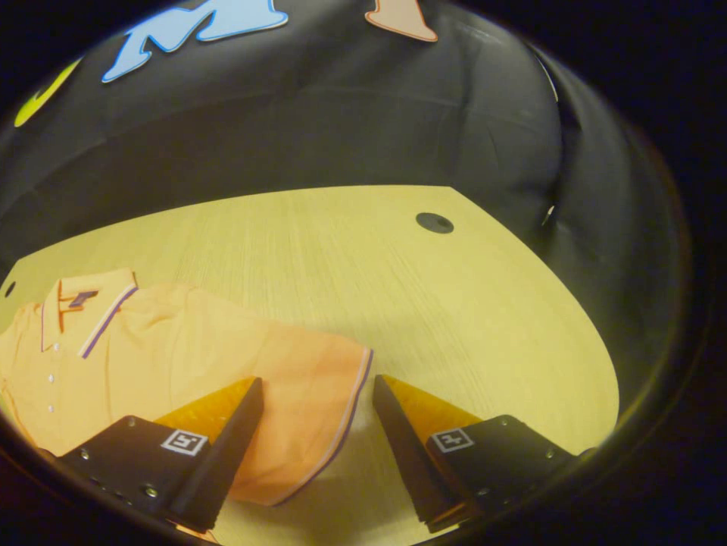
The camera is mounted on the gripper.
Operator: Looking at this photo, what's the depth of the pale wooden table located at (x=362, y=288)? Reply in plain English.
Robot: In camera coordinates, the pale wooden table located at (x=362, y=288) has a depth of 206 millimetres.
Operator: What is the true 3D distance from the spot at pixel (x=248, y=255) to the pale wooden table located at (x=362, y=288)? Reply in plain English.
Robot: The 3D distance between the spot at pixel (x=248, y=255) and the pale wooden table located at (x=362, y=288) comes to 119 millimetres.
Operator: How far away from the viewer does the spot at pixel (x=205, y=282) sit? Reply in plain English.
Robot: The spot at pixel (x=205, y=282) sits 185 millimetres from the camera.
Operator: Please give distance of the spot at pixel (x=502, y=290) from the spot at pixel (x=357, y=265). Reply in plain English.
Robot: Between the spot at pixel (x=502, y=290) and the spot at pixel (x=357, y=265), the distance is 158 millimetres.
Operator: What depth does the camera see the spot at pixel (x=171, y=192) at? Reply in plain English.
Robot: Looking through the camera, the spot at pixel (x=171, y=192) is about 291 millimetres away.
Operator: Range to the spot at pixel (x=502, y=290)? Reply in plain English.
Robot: Along the camera's viewing axis, the spot at pixel (x=502, y=290) is 228 millimetres out.
